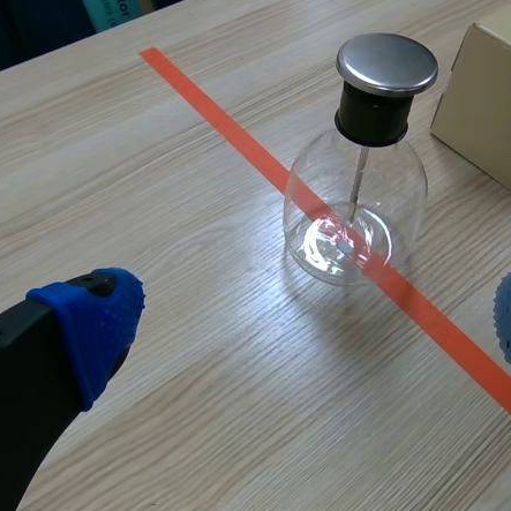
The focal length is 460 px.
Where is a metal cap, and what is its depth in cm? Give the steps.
Location: (384, 64)
Endpoints: (337, 65), (437, 65)
Span in the image = 437 - 337 = 100 px
Actual span: about 4.8 cm
Depth = focal length * actual span / span in the image = 460 * 4.8 / 100 = 22.1 cm
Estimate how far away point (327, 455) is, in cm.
26.8
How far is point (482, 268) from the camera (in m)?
0.337
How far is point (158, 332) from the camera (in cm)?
30.9
